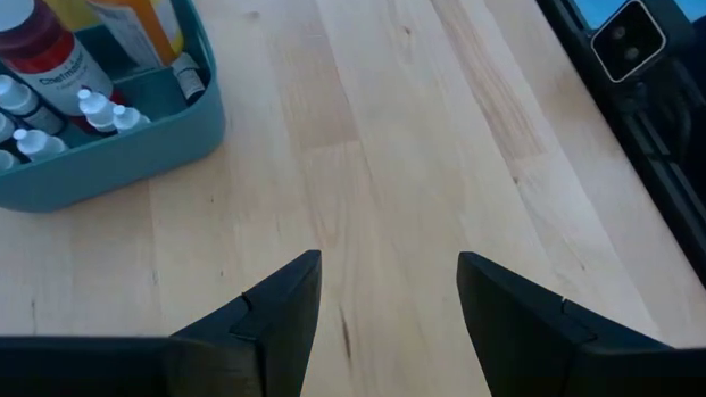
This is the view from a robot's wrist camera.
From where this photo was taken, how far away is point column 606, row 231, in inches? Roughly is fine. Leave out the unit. 10
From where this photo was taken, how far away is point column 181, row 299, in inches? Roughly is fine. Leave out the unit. 8
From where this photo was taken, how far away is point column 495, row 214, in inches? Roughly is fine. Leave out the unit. 10
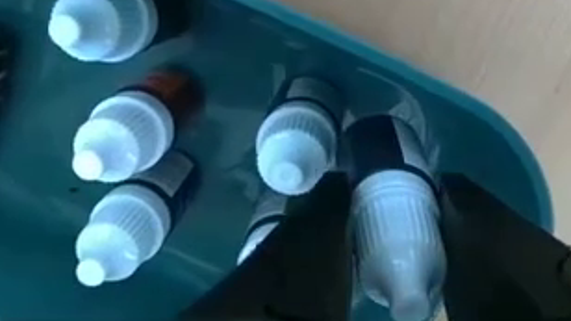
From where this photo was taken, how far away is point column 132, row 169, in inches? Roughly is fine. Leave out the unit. 5
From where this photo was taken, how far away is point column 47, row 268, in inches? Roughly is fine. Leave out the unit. 7
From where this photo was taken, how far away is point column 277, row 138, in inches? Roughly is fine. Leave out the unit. 5
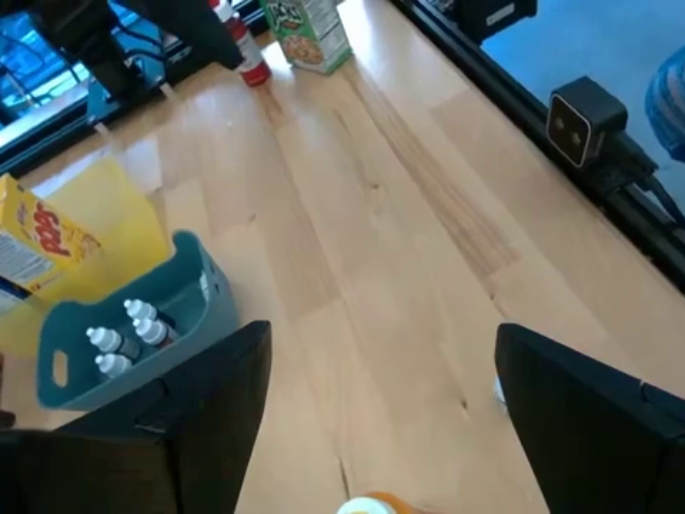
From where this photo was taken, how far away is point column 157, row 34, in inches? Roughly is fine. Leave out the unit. 26
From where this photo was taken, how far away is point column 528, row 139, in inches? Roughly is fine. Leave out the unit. 15
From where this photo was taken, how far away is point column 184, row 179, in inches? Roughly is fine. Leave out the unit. 20
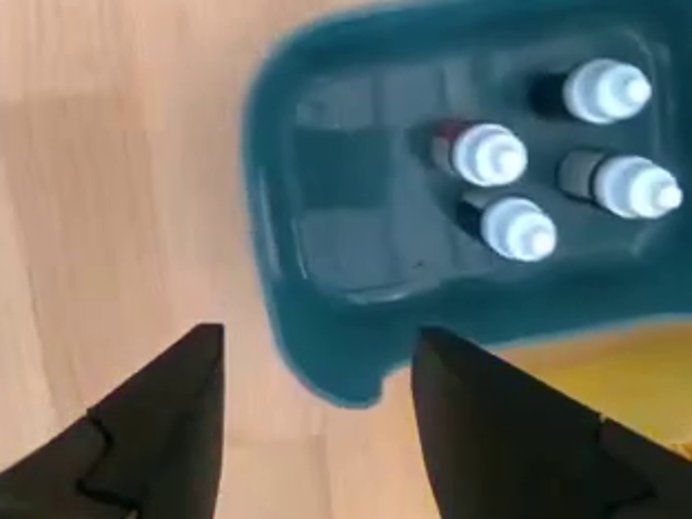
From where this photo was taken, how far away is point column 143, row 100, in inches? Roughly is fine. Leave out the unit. 9
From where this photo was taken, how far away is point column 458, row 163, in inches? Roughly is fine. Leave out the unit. 8
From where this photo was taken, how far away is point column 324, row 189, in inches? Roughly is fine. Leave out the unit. 9
